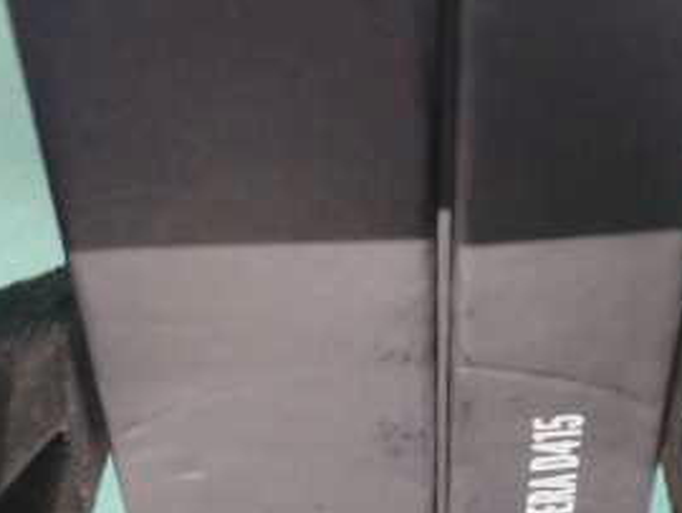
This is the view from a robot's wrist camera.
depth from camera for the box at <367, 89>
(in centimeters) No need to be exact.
The box at <367, 89> lies at roughly 12 centimeters from the camera.
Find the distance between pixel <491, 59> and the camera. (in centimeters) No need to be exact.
The estimated depth of pixel <491, 59> from the camera is 11 centimeters.
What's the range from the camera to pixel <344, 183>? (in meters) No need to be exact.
Measured from the camera, pixel <344, 183> is 0.12 meters away.
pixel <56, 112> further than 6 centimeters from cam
yes
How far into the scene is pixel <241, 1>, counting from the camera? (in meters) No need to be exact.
From the lens, pixel <241, 1> is about 0.11 meters away.
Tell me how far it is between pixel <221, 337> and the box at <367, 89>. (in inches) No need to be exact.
distance from pixel <221, 337> to the box at <367, 89> is roughly 1 inch
